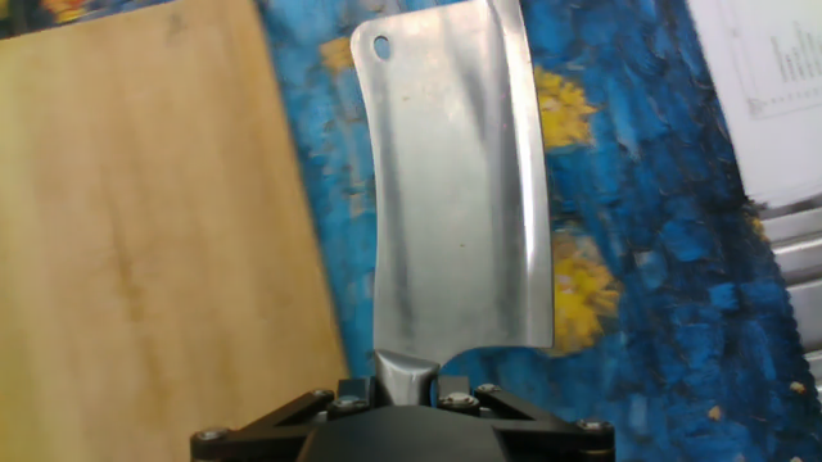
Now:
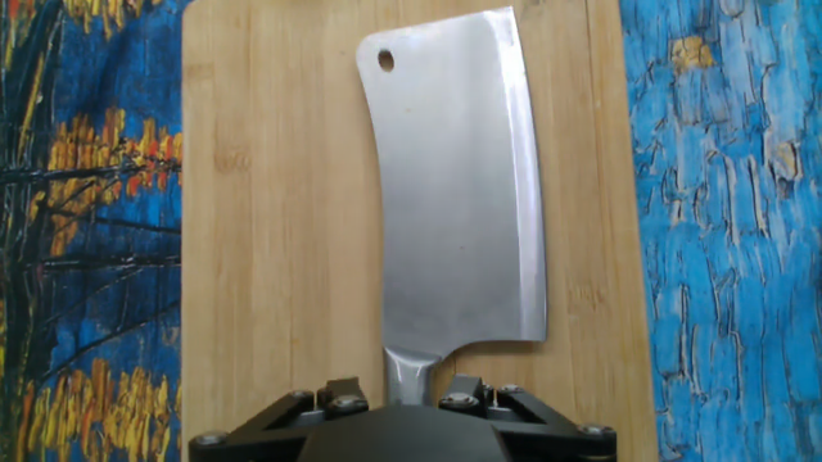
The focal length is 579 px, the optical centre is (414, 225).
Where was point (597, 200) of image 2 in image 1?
[272, 209]
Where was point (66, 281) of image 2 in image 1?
out of view
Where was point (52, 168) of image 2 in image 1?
out of view
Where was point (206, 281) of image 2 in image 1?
out of view
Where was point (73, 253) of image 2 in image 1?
out of view
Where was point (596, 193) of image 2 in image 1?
[269, 202]
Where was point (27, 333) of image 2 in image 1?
out of view
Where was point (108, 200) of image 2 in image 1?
out of view
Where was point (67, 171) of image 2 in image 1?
out of view
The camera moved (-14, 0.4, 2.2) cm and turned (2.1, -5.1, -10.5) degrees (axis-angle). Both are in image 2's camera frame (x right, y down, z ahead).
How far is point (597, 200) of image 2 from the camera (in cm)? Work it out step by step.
Match in image 1: (272, 209)
Lens distortion: small
Corrected for the turn = (272, 209) rotated by (-2.1, 5.1, 10.5) degrees = (329, 210)
Shift in x = 329 − 597 = -268 px
Pixels from centre = 329 − 414 = -85 px
Depth = (focal length × move right − pixels from centre × move ahead) ÷ shift = (579 × (-14) − (-85) × 2.2) ÷ (-268) = (-8106 − (-187)) ÷ (-268) = -7919 ÷ (-268) = 29.5 cm
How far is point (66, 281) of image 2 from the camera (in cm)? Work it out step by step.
Match in image 1: out of view, so can't triangulate
Estimated depth ≈ 31.3 cm
